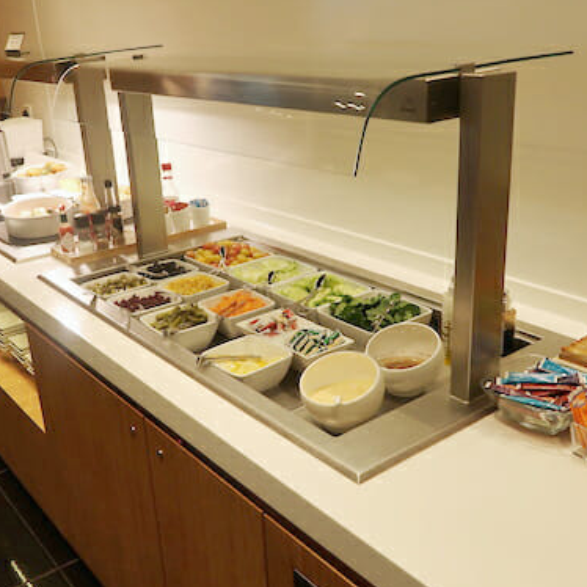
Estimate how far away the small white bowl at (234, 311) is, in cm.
152.0
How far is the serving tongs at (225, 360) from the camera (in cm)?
136.0
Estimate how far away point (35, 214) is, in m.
2.14
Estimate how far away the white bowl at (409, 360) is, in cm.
132.7
